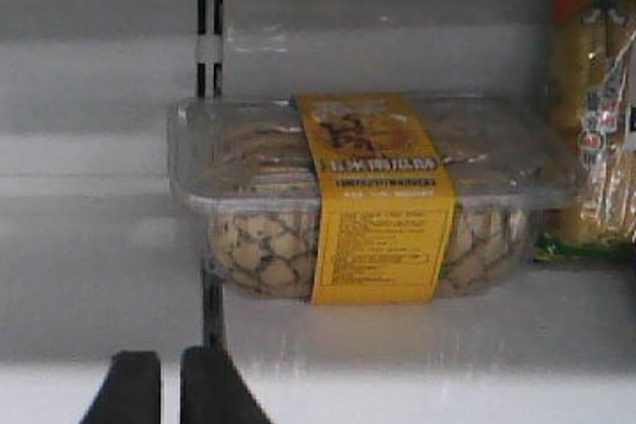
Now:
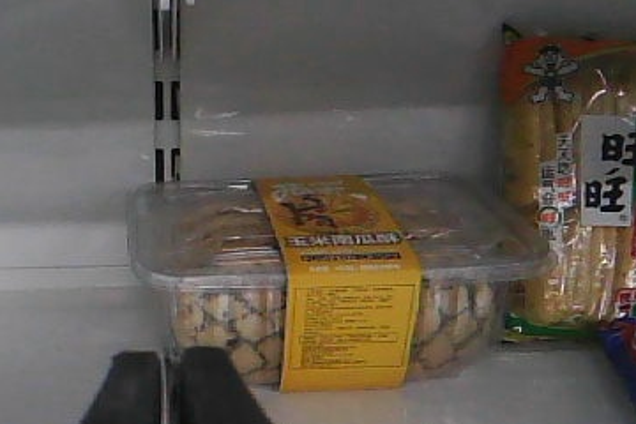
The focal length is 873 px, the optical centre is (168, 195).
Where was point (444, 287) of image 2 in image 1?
[478, 212]
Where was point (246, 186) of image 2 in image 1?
[287, 102]
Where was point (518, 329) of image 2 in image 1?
[551, 249]
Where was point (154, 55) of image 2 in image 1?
out of view
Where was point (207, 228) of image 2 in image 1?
[246, 147]
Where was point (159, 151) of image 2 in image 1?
[201, 65]
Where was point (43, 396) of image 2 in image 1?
[86, 302]
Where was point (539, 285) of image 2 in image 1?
[575, 208]
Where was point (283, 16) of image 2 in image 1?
out of view
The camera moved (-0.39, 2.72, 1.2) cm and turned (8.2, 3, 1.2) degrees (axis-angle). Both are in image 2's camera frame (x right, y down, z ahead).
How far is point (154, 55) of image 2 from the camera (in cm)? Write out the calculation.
In image 1: out of view, so can't triangulate
Estimated depth: about 59.9 cm
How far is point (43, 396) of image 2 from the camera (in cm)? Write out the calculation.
In image 1: (86, 302)
Lens distortion: small
With the camera's turn undone = (86, 302) rotated by (-8.2, -3, -1.2) degrees = (40, 435)
Shift in y = 435 - 396 = 39 px
Pixels from centre = 435 - 195 = 240 px
Depth = (focal length * move down - pixels from centre * move ahead) / shift = (873 * 2.72 - 240 * 1.2) / 39 = (2374.56 - 288) / 39 = 2086.56 / 39 = 53.5 cm
